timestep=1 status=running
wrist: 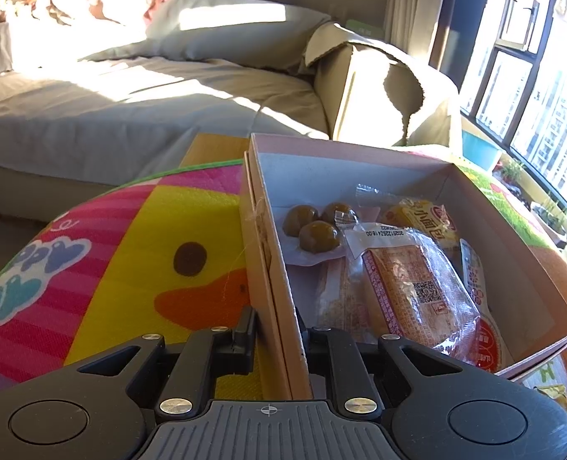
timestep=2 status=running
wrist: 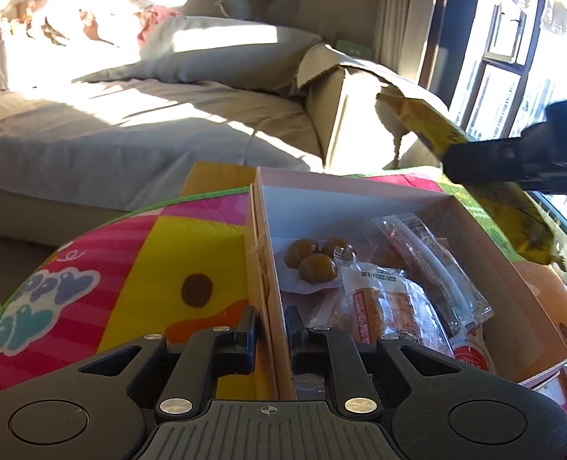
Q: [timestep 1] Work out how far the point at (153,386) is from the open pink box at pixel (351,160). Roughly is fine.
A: 22 centimetres.
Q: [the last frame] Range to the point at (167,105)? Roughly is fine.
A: 78 centimetres.
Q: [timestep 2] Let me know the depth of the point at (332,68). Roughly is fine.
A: 68 centimetres.
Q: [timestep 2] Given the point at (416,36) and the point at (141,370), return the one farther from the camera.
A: The point at (416,36).
